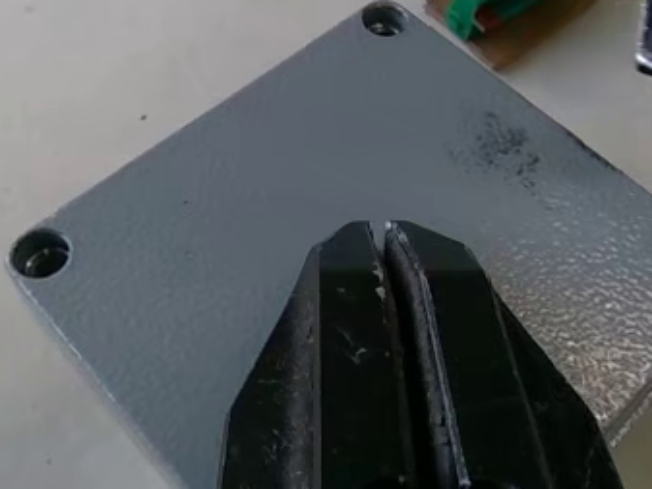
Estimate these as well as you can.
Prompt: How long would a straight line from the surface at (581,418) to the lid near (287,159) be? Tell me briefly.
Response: Looks like 63 mm.

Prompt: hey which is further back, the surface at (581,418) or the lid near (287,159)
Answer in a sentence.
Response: It's the lid near (287,159).

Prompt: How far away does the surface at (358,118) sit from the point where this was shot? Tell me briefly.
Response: Estimated at 122 mm.

